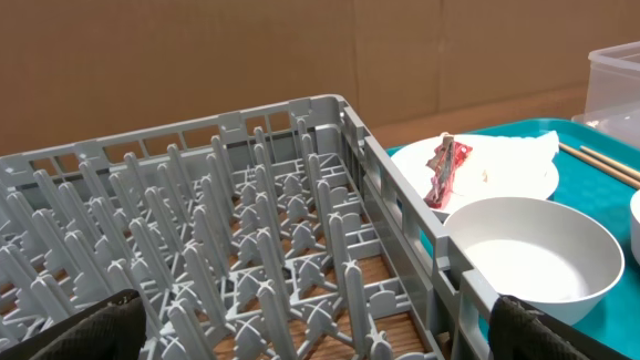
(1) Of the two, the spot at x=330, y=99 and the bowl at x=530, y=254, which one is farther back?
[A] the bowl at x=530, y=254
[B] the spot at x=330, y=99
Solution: B
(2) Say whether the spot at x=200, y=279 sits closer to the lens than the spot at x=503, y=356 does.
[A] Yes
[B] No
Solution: B
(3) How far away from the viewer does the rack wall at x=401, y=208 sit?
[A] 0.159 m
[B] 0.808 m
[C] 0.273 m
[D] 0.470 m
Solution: C
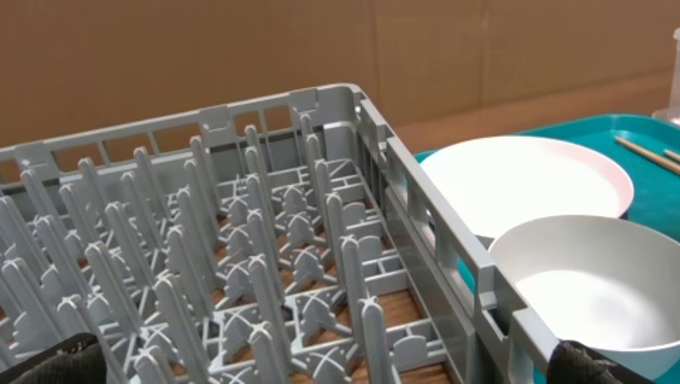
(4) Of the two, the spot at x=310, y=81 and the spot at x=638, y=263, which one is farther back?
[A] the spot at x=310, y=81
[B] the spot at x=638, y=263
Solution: A
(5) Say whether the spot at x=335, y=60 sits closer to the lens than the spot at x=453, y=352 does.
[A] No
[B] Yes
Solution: A
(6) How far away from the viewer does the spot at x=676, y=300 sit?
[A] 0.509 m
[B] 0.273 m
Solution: B
